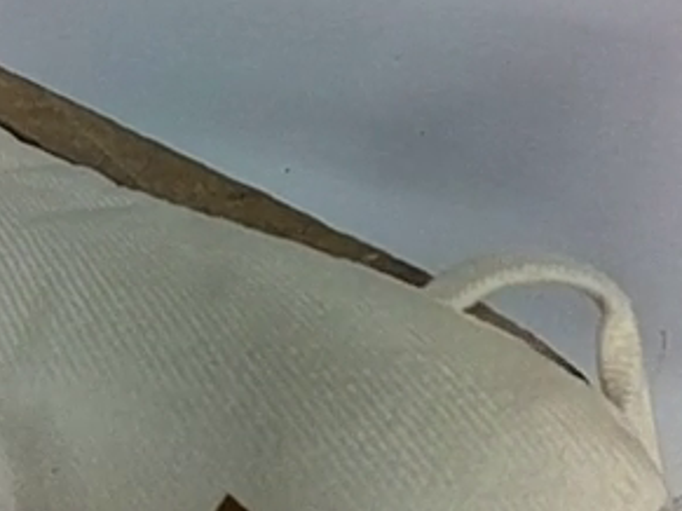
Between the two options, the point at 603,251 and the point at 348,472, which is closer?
the point at 348,472

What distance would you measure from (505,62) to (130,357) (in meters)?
0.252

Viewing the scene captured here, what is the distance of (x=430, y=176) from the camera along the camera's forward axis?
30.6 cm

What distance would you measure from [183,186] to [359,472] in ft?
0.250

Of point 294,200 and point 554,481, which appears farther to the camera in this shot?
point 294,200

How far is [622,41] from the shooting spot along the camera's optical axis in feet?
0.992

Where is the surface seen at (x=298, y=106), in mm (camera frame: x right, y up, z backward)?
(-18, 64, -339)

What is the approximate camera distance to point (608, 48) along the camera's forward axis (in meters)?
0.303

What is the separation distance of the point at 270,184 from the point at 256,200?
7.24 inches

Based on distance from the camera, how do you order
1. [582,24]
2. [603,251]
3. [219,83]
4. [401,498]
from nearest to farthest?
[401,498] → [603,251] → [582,24] → [219,83]

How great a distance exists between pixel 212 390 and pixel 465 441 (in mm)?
32

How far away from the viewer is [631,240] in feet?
0.887

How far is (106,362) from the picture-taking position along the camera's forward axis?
0.101 meters

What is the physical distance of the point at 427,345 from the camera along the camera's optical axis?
9.8cm

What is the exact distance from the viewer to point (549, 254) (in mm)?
279

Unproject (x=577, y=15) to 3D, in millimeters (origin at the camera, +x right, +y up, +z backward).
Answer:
(99, 99, -313)

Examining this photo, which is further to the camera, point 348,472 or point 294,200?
point 294,200

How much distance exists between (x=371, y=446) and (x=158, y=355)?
30 millimetres

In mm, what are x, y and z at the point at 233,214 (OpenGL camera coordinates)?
(-19, 7, -142)

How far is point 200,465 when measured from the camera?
94mm

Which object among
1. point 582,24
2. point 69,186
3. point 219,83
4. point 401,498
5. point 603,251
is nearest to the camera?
point 401,498

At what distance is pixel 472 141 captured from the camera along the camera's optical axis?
306 millimetres

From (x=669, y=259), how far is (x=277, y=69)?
0.188 meters
